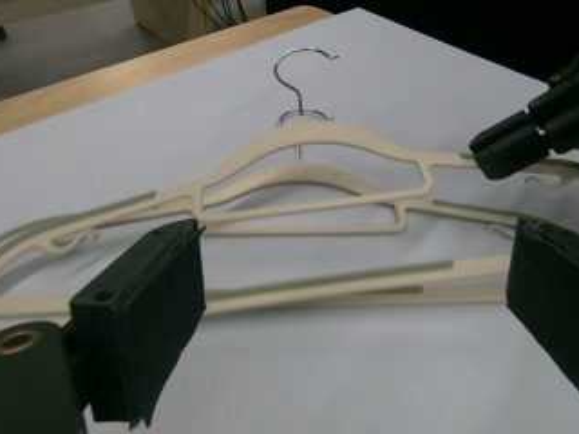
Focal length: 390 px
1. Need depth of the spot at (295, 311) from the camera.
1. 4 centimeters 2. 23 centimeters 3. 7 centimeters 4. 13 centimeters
2
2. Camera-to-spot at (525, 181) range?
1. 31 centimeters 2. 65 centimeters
1
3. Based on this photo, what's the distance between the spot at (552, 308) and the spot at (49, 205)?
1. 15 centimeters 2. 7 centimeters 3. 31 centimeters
3
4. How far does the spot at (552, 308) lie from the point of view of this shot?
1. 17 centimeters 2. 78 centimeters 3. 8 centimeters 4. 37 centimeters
3
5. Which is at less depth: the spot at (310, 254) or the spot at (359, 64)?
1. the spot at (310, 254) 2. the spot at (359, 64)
1
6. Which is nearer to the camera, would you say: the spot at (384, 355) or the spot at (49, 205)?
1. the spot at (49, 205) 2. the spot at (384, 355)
2
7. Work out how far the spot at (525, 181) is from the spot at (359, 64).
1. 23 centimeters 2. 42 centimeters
1
